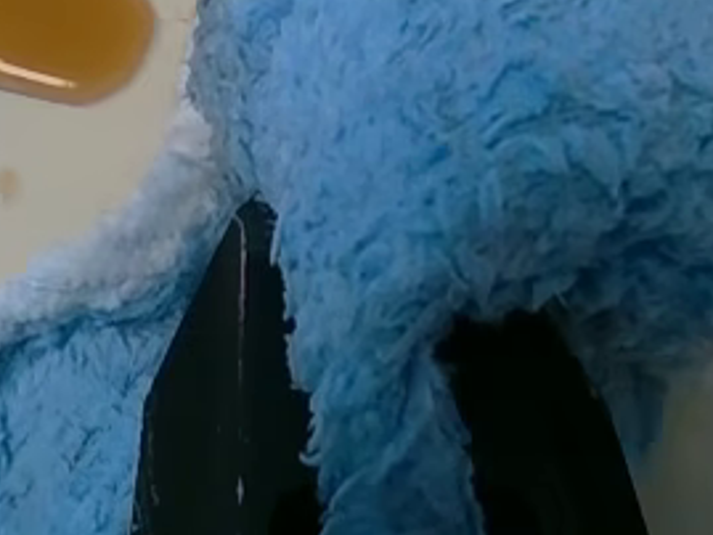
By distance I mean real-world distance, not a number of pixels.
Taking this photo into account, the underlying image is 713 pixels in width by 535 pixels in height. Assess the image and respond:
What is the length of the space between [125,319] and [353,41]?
4.0 centimetres

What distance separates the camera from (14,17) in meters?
0.138

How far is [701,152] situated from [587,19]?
0.041 feet

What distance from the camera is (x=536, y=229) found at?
0.078 m

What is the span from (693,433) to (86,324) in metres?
0.072

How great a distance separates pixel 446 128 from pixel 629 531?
0.031 m

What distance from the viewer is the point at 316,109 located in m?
0.086

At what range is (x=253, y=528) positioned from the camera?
7.7 centimetres

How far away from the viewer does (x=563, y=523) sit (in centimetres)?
7.7

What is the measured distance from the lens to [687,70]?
75 millimetres

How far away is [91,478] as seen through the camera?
0.324 feet

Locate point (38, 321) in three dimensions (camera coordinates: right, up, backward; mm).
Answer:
(-33, -6, -106)

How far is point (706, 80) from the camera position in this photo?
0.248 feet

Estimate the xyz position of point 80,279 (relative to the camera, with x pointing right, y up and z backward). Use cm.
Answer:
(-2.8, -0.1, -10.5)

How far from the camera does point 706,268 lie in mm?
84

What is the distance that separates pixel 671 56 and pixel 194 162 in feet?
0.164

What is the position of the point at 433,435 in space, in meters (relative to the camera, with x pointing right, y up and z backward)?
(0.006, -0.012, -0.081)
